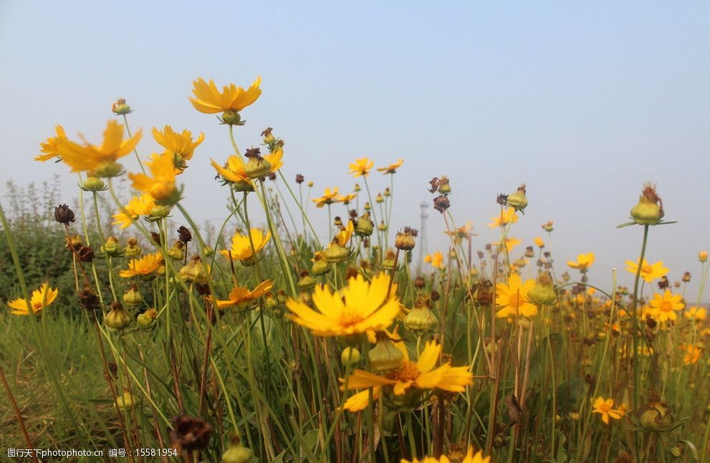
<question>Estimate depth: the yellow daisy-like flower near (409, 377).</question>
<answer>26.3 cm.</answer>
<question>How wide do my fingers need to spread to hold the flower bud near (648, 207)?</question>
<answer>1.4 cm.</answer>
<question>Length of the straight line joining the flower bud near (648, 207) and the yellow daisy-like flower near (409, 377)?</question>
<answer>15.2 cm.</answer>
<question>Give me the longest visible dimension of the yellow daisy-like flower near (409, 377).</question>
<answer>5.0 cm.</answer>
